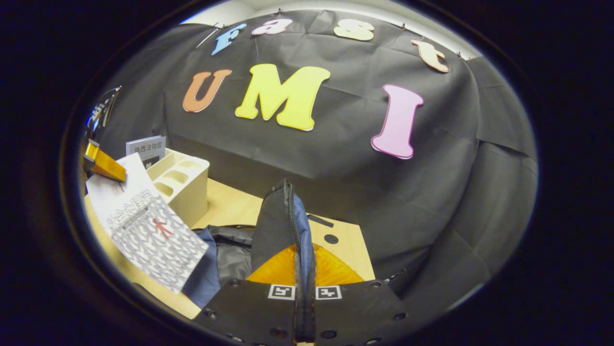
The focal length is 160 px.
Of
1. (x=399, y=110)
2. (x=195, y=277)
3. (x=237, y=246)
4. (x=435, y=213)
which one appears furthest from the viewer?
(x=435, y=213)

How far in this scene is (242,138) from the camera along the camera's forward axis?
0.594m

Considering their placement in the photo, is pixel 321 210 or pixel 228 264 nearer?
pixel 228 264

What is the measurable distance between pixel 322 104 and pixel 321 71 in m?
0.168

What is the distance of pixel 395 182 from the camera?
0.519m

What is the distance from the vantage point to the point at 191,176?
0.345m

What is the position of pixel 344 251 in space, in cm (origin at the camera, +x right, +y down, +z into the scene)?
(13.9, 24.8, 49.4)

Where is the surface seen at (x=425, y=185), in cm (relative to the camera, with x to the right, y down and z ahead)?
(46.8, -1.1, 48.1)

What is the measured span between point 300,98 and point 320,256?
0.583 meters

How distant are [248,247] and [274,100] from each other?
1.907 ft

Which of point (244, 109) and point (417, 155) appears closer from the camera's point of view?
point (417, 155)

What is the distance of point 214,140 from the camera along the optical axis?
617 millimetres

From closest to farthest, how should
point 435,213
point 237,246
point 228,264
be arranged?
point 228,264 < point 237,246 < point 435,213

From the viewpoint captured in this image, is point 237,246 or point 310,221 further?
point 310,221

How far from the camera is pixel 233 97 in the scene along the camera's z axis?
530 mm

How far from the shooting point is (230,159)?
0.635 meters

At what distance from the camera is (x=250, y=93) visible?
0.521 metres

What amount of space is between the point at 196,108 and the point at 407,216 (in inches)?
44.95

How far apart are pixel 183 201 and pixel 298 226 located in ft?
1.126

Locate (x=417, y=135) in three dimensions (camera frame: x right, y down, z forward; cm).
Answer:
(40.4, -21.3, 43.1)

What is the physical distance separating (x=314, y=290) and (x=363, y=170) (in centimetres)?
52.9

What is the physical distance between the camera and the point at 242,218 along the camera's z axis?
52.2cm

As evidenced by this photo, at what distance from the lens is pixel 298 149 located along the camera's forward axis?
0.565 metres
